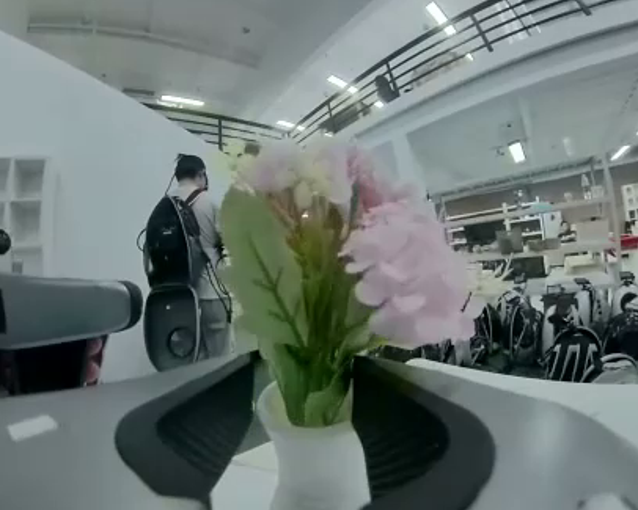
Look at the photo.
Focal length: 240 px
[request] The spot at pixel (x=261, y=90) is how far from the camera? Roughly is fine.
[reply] approximately 5.3 m
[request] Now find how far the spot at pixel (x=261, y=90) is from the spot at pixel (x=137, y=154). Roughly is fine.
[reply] approximately 5.2 m
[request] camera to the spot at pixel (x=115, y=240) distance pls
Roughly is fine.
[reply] approximately 1.4 m
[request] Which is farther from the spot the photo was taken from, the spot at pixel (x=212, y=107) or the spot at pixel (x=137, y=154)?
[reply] the spot at pixel (x=212, y=107)
